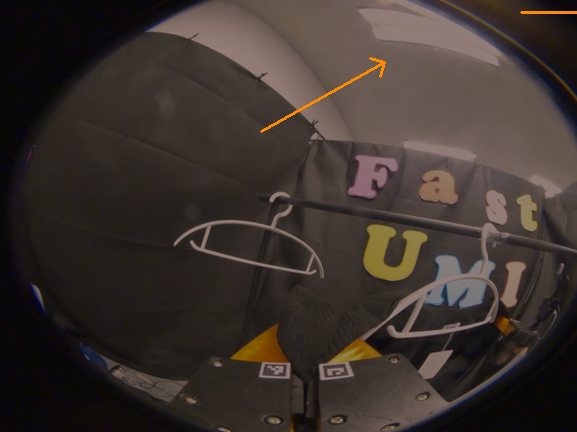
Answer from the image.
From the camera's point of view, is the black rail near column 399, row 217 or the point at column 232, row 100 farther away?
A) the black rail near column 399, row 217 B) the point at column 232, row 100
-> B
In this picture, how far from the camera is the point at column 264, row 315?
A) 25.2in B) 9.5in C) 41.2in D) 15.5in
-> C
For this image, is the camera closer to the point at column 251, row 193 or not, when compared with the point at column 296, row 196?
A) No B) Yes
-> B
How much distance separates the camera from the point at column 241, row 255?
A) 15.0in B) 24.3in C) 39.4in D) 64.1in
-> C
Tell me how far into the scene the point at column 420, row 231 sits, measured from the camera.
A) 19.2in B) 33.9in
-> B
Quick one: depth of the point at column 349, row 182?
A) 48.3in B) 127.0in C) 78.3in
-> A
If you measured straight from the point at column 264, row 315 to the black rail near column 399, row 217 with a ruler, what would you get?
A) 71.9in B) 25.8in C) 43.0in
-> C
